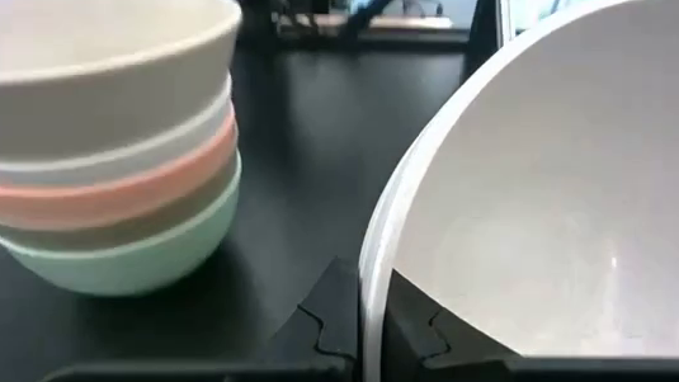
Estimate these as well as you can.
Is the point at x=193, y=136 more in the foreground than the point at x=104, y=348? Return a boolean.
true
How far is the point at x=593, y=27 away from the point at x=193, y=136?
162 mm
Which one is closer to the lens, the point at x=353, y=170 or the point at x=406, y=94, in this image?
the point at x=353, y=170
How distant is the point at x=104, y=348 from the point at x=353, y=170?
252 mm
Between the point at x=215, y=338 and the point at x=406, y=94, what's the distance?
398 mm
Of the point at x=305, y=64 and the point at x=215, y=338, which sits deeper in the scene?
the point at x=305, y=64
